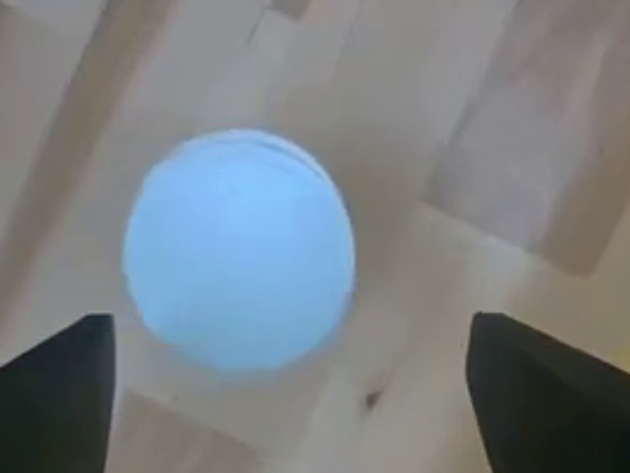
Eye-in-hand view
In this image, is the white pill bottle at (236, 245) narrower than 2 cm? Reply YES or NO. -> NO
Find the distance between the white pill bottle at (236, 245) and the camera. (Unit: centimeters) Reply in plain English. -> It's 11.7 cm away.
